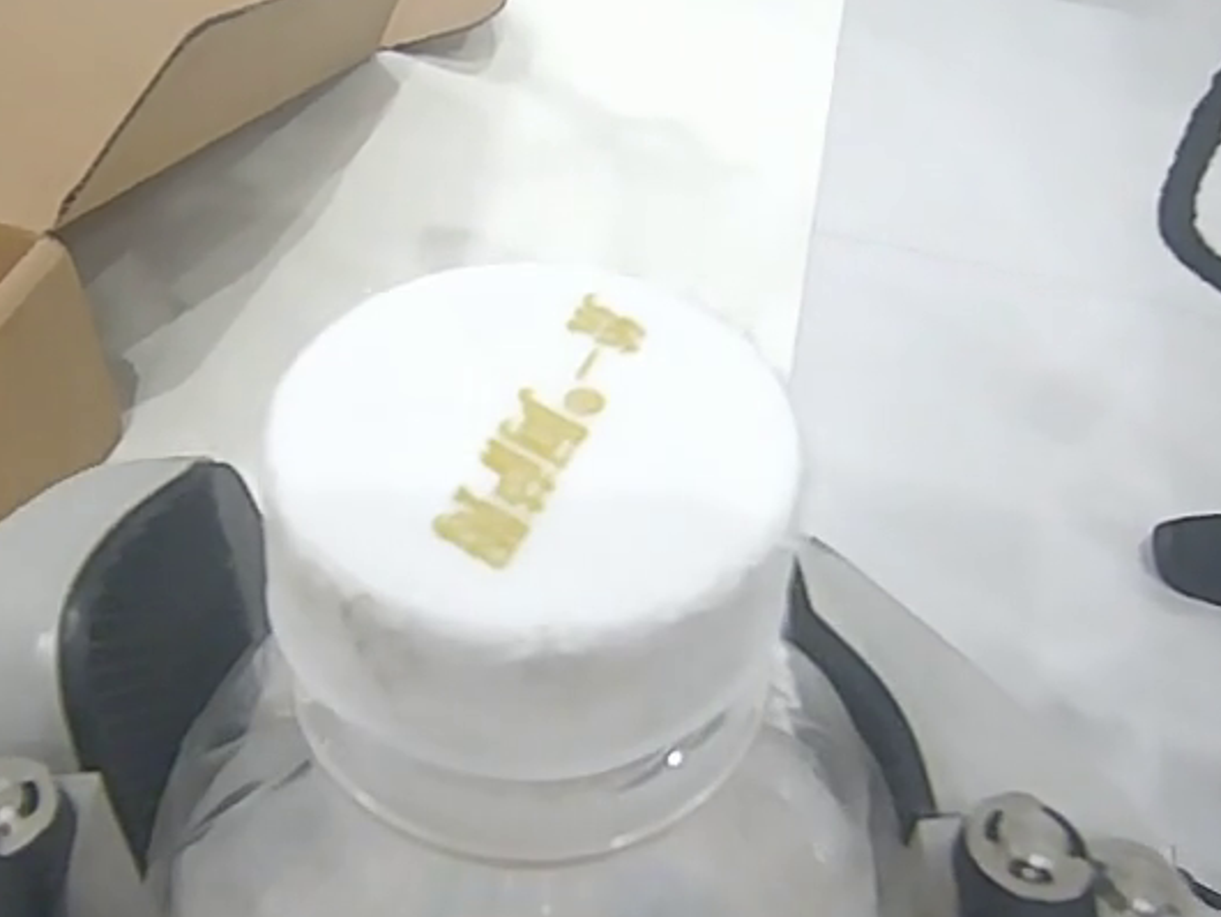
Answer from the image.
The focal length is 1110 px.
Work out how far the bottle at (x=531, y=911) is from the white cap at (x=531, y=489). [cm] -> ~3.6 centimeters
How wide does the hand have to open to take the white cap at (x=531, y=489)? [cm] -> ~3.7 centimeters
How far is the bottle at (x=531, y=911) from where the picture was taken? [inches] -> ~3.5 inches
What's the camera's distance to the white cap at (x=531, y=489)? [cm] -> ~7.8 centimeters
